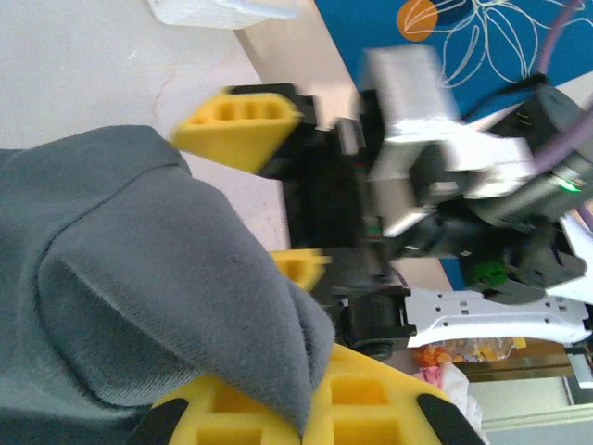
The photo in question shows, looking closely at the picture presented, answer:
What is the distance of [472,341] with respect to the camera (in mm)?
723

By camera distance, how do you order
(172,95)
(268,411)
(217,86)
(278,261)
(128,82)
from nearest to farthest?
(268,411) < (278,261) < (128,82) < (172,95) < (217,86)

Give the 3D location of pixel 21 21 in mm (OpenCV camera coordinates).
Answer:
(-245, -178, 321)

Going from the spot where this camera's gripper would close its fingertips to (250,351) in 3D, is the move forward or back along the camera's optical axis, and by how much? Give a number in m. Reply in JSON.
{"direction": "back", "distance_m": 0.024}

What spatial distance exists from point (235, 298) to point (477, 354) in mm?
782

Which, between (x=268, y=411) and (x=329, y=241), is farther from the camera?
(x=329, y=241)

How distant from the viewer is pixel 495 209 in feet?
0.646

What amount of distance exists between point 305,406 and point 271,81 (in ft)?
2.304

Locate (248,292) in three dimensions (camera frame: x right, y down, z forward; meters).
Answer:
(-0.010, 0.015, 0.077)

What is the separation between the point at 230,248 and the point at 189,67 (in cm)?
47.5

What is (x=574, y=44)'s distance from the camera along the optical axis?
1.684ft

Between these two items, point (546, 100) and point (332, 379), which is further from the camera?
point (546, 100)

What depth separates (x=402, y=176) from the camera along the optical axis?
6.01 inches

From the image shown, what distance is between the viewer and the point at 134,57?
0.416m

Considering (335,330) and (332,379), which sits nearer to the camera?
(332,379)

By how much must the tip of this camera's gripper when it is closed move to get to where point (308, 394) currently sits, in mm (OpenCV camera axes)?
(0, -5, -30)

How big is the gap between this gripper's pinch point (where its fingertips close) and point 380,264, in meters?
0.087

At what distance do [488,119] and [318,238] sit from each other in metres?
0.526

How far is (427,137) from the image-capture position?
12.8 cm

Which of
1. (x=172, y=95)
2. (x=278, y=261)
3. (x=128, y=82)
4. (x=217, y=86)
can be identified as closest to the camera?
(x=278, y=261)

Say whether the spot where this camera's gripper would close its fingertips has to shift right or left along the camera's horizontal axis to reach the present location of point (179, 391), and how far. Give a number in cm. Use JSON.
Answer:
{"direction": "left", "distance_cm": 2.3}

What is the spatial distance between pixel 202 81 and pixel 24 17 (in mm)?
211

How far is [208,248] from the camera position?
8.5 centimetres

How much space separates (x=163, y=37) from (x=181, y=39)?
1.24 inches

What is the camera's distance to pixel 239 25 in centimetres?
56.7

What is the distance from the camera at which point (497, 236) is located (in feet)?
0.774

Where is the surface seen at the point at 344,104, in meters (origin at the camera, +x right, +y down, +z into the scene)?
(0.086, -0.215, 0.667)
